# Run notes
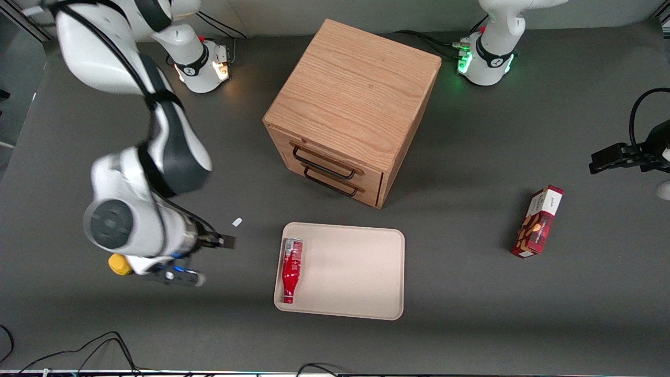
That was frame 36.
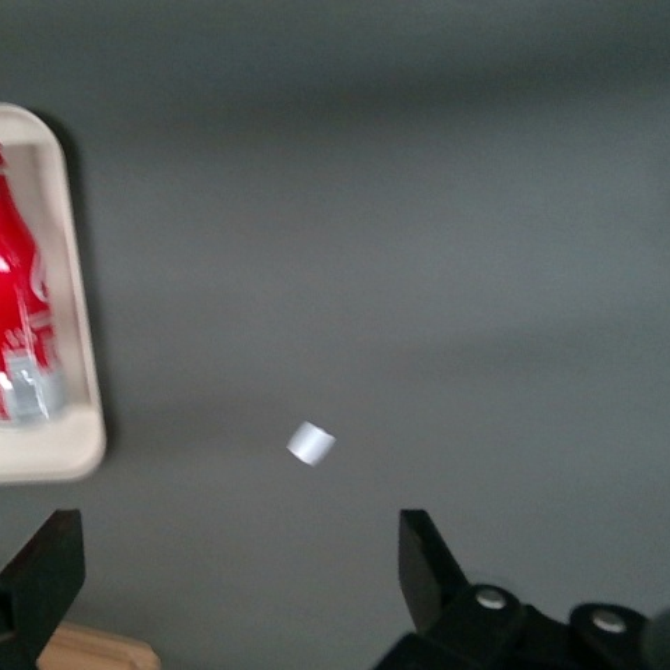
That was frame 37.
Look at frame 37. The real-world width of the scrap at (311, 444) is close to 29 millimeters.
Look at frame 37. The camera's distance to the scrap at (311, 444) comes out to 422 millimeters.
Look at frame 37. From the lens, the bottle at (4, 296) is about 327 millimeters away.
